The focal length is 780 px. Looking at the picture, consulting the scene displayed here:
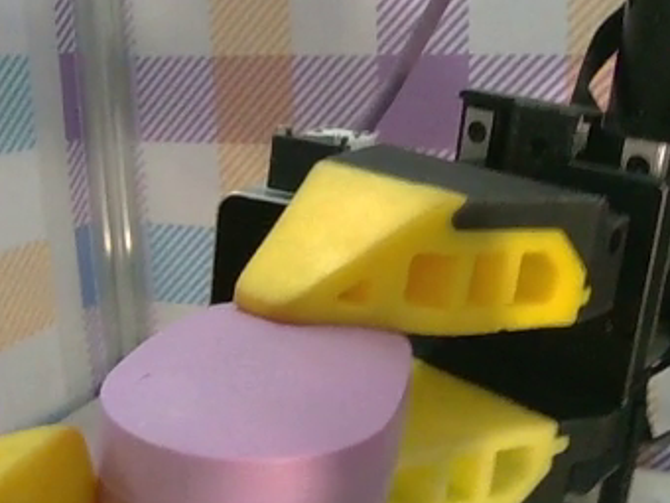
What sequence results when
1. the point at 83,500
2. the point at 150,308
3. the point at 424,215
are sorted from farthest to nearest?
the point at 150,308 → the point at 424,215 → the point at 83,500

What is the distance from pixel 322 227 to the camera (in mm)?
135

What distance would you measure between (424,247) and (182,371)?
0.04 m

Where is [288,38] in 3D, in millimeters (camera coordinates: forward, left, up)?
(745, 44, 206)

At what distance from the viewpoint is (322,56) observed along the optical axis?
0.74 metres

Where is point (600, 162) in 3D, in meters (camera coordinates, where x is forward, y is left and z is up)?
(0.181, -0.064, 0.021)

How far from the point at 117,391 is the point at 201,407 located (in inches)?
0.45

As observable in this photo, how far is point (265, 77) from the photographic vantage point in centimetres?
76.5

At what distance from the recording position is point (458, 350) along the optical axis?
0.19m

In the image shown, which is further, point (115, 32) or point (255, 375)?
point (115, 32)

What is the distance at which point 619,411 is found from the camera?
0.551 feet

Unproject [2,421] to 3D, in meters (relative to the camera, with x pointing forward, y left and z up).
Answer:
(0.769, 0.301, -0.153)

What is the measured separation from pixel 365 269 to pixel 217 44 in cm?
69.1

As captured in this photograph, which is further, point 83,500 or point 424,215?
point 424,215

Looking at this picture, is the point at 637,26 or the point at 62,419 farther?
the point at 62,419

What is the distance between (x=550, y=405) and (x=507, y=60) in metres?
0.55

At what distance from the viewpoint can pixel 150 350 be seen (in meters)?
0.12

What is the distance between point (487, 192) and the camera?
0.456 feet

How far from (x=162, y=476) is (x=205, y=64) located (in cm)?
73.2

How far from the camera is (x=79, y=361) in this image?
2.813 ft

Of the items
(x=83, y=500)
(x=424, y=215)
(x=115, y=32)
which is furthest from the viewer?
(x=115, y=32)

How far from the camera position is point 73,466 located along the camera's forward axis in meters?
0.10

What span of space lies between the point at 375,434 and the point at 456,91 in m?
0.62
